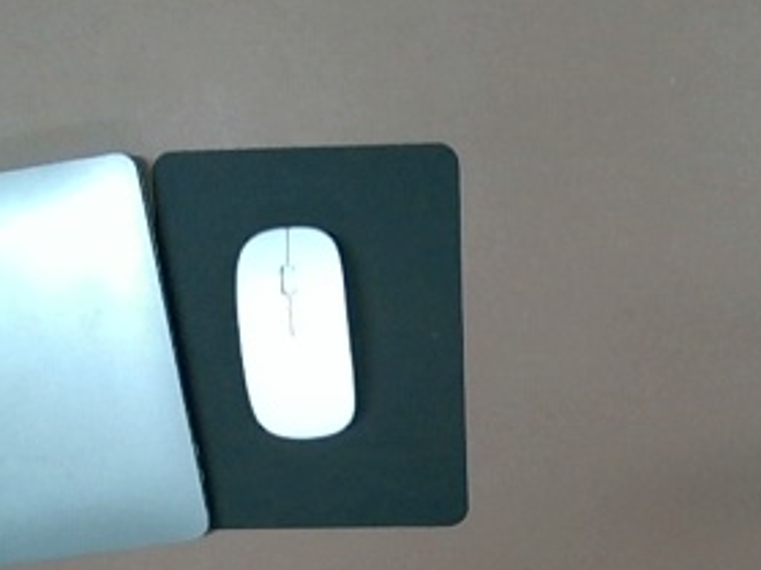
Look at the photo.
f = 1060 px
> Give me the range from the camera to the mouse seen at <295, 342>. Tell me briefly.
571 mm.
> What's the real length of the mouse seen at <295, 342>, longest dimension? Answer in a sentence.
That's around 117 mm.
> With the gripper opened to 30 mm, will the mouse seen at <295, 342> fit between the fingers?
no
